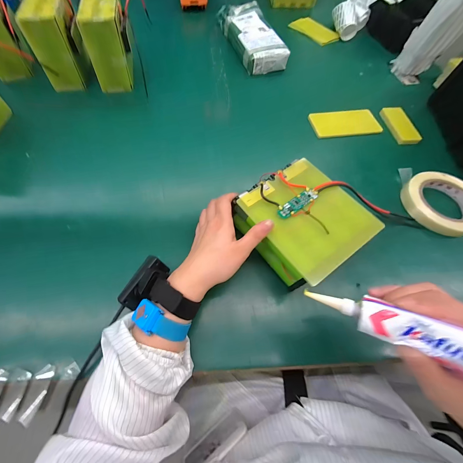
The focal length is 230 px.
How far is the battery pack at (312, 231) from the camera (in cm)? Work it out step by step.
Endpoints: (267, 176), (344, 262)
Physical size: about 16.4 cm
Apparent size = sqrt((344 - 267)^2 + (262 - 176)^2) = 115 px
Depth = focal length * physical size / apparent size = 230 * 16.4 / 115 = 32.8 cm
